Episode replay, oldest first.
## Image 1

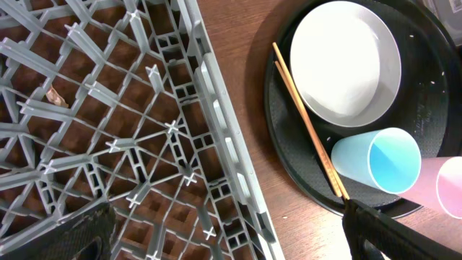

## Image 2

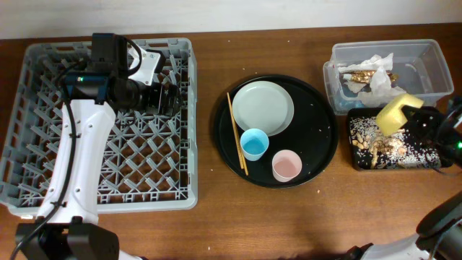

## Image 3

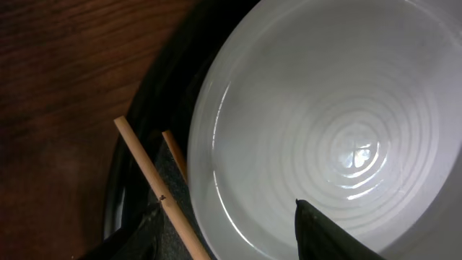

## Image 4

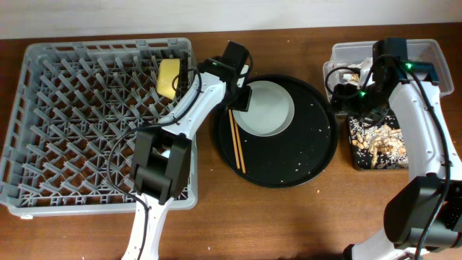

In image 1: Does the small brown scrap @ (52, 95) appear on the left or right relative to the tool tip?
left
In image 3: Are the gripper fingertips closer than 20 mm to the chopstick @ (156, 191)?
no
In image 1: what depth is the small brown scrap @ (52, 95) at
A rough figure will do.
271 mm
